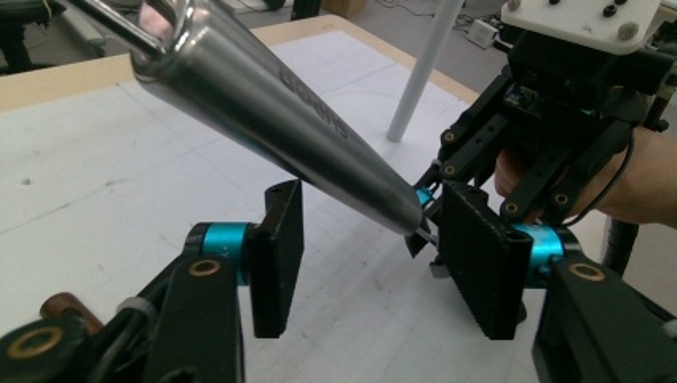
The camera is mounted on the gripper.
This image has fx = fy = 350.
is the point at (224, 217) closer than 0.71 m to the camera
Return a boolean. true
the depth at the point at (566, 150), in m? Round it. 0.18 m
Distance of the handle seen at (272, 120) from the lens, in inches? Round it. 3 in
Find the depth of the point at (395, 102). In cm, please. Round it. 46 cm
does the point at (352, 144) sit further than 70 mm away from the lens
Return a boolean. true
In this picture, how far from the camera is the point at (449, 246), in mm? 105 mm
